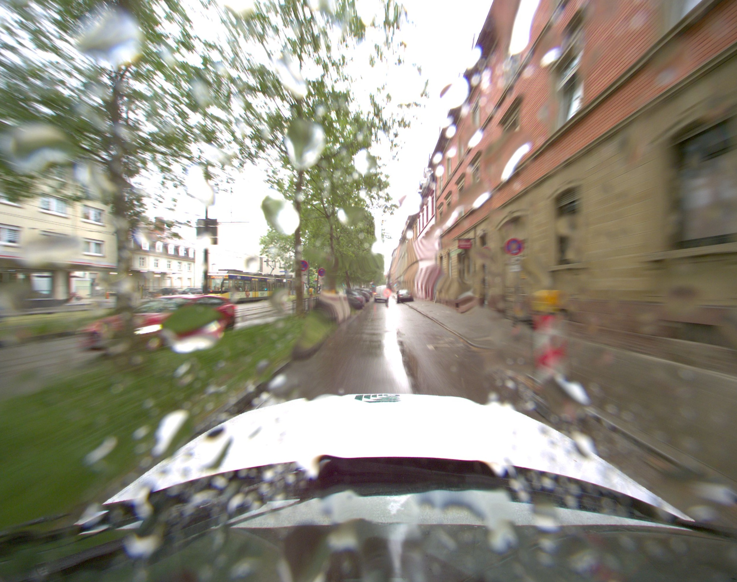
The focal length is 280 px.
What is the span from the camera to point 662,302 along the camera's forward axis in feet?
15.9

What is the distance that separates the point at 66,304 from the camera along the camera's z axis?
72.2 feet

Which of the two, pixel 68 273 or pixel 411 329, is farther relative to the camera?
pixel 68 273

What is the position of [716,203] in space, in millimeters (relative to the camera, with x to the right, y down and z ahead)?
(4857, -1205, 3910)

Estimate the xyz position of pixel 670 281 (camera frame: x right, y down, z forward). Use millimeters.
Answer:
(5127, -130, 4757)

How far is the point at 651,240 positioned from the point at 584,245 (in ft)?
5.49

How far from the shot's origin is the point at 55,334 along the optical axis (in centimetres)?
883

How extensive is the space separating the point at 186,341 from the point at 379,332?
223 inches

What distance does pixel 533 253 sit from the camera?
897 centimetres

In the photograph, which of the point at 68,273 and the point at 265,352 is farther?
the point at 68,273

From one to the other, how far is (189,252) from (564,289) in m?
87.8

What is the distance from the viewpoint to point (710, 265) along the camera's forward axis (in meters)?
4.20

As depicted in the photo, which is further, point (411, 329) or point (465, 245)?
point (465, 245)

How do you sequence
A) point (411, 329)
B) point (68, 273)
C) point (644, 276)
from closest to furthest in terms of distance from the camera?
point (644, 276), point (411, 329), point (68, 273)

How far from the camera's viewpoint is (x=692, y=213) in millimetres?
4817

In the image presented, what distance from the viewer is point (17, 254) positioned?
18.2 meters

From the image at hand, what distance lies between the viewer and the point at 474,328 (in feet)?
31.4

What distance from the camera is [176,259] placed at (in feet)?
229

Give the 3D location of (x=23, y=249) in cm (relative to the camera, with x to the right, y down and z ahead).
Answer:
(-2451, -278, 1931)

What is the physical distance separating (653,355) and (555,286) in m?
3.27

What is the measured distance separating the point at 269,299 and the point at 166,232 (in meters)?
22.3

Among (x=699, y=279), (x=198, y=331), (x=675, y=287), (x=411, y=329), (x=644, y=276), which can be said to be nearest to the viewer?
(x=699, y=279)

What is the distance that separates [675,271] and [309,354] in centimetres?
732
